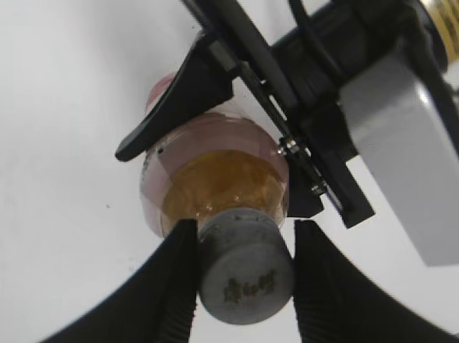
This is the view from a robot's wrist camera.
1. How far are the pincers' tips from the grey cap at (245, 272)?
My estimate: 0.7 in.
